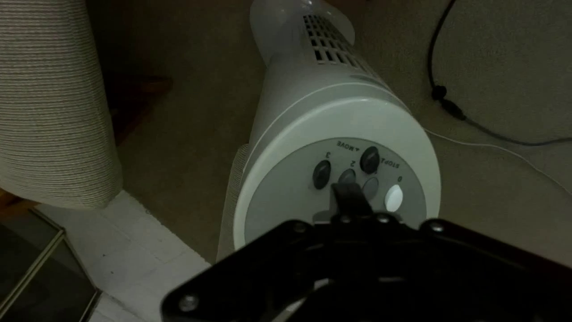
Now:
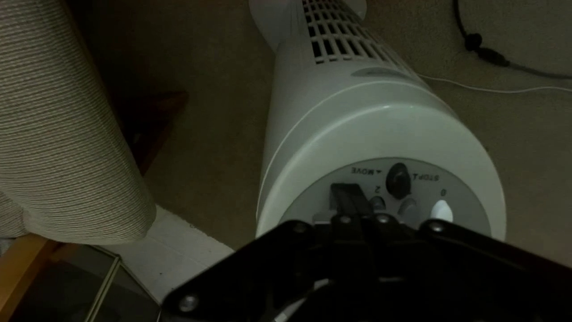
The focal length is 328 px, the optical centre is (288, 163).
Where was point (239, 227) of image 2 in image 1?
[195, 222]
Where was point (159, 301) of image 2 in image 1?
[95, 283]
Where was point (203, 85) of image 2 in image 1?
[189, 77]
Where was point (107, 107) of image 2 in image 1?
[99, 76]
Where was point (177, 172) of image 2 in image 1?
[144, 156]
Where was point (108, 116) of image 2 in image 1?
[99, 84]
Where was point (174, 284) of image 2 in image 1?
[115, 268]
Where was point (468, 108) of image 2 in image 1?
hidden
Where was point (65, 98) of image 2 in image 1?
[64, 58]
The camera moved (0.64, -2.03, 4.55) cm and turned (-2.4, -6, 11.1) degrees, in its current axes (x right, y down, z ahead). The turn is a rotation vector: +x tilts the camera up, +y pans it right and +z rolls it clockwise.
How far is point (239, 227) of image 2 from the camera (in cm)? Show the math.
Same point in image 1: (195, 222)
Lens distortion: small
With the camera's turn undone = (195, 222) rotated by (2.4, 6, -11.1) degrees = (243, 220)
Parallax in y = 220 - 227 = -7 px, too small to triangulate
Estimated depth ≈ 114.8 cm
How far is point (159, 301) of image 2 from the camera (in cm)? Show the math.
Same point in image 1: (95, 283)
Lens distortion: small
With the camera's turn undone = (95, 283) rotated by (2.4, 6, -11.1) degrees = (164, 292)
Parallax in y = 292 - 301 = -9 px, too small to triangulate
Estimated depth ≈ 135.1 cm
